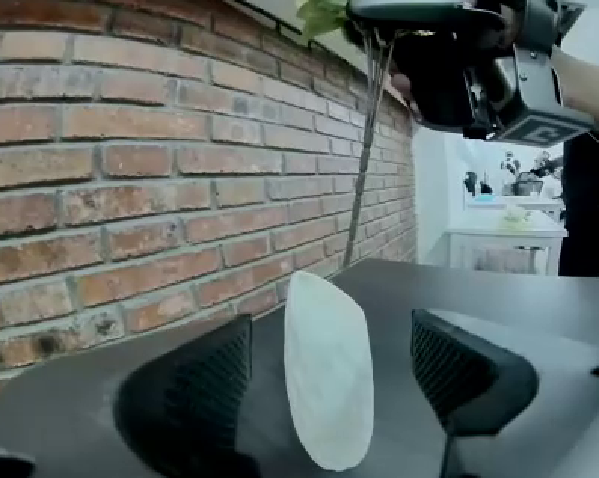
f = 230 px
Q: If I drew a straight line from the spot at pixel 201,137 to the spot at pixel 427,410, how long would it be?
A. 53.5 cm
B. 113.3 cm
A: A.
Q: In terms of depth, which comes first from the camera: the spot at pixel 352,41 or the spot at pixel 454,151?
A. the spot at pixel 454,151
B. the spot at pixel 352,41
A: B.
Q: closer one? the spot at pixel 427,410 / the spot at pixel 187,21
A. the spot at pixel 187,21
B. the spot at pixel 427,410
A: B.
